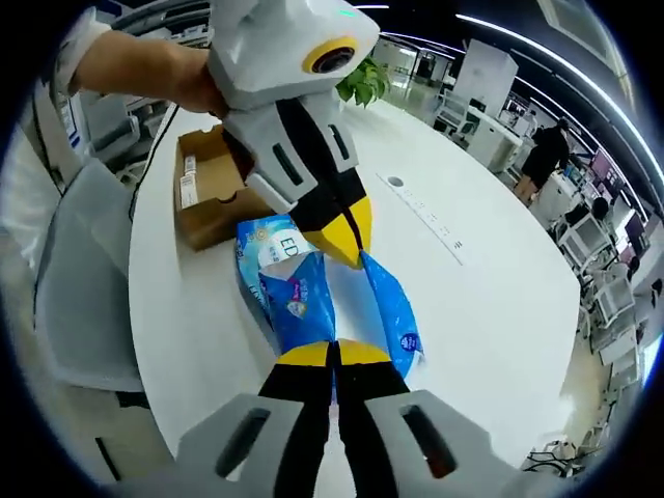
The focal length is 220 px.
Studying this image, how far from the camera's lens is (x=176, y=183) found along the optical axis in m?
0.285

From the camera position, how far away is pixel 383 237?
15.05 inches

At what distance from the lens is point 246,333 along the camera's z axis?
246mm

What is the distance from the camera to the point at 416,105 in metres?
3.882

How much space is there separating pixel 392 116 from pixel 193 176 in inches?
35.53

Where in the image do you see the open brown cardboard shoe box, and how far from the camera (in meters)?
(208,186), 0.396 meters

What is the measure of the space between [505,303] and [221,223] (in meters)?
0.539

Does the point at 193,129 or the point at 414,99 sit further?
the point at 414,99

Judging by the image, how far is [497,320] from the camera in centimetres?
30.3

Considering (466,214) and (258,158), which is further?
(466,214)

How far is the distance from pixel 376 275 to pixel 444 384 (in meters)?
0.231

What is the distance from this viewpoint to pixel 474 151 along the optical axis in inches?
91.93

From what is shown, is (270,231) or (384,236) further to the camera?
(384,236)

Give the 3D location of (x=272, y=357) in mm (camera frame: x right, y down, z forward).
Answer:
(-74, 137, 234)

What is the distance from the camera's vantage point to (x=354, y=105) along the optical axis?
0.886m

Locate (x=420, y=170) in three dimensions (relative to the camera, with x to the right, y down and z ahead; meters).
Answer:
(0.252, -0.214, 0.566)

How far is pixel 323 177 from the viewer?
13.9 centimetres

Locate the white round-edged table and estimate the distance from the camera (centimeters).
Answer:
(488, 302), 32.5 centimeters

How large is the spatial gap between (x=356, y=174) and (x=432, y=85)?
6305mm

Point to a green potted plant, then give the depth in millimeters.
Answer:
[363, 83], 570 millimeters
